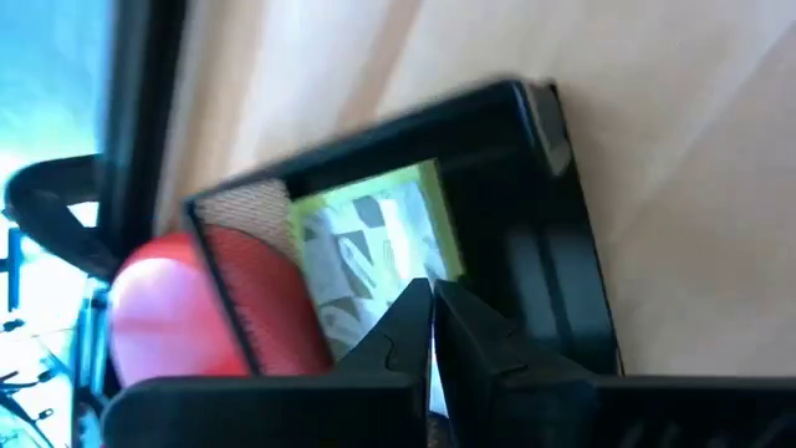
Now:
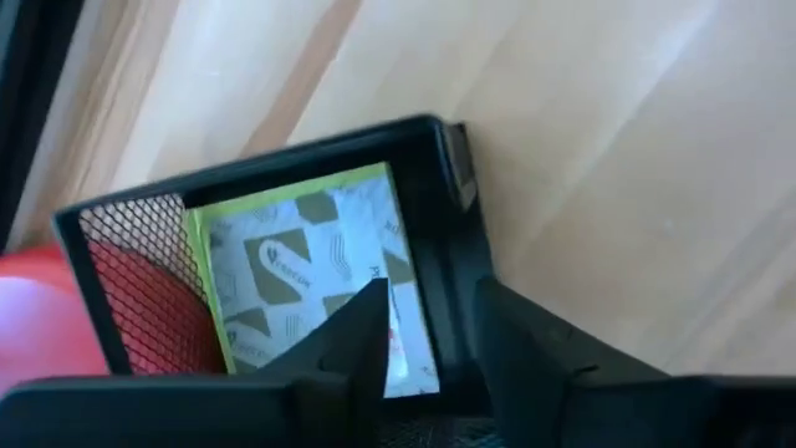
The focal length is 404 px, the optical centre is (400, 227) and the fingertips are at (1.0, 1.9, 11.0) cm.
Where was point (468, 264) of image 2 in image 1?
[565, 234]
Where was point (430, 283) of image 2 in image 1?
[524, 255]
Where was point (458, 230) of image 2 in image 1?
[551, 200]
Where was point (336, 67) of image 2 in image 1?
[415, 42]
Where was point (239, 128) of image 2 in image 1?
[325, 110]
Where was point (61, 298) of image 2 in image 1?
[198, 277]
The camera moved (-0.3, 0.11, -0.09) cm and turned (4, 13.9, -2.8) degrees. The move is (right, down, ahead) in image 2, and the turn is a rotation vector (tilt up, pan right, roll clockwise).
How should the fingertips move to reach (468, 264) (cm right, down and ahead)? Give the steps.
In image 1: (565, 234)
Lens distortion: small, but the point shifts too little to triangulate reliably
Estimated depth ≈ 13.3 cm
Right of the camera = (x - centre x) · depth / focal length = (468 - 400) · 13.3 / 404 = 2.2 cm
Down from the camera = (y - centre y) · depth / focal length = (264 - 227) · 13.3 / 404 = 1.2 cm
Offset = (right, down, depth) - fingertips = (2.2, 1.2, 13.3) - (1.0, 1.9, 11.0) = (1.2, -0.7, 2.3) cm
Between the fingers? no
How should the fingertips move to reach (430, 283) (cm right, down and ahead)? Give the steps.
In image 1: (524, 255)
Lens distortion: small
Corrected for the turn = (524, 255) rotated by (-4, -13.9, 2.8) degrees = (421, 285)
Parallax in x = 421 - 430 = -9 px, too small to triangulate
Estimated depth ≈ 13.5 cm
Right of the camera = (x - centre x) · depth / focal length = (430 - 400) · 13.5 / 404 = 1.0 cm
Down from the camera = (y - centre y) · depth / focal length = (283 - 227) · 13.5 / 404 = 1.9 cm
Offset = (right, down, depth) - fingertips = (1.0, 1.9, 13.5) - (1.0, 1.9, 11.0) = (0.0, 0.0, 2.5) cm
Between the fingers? no
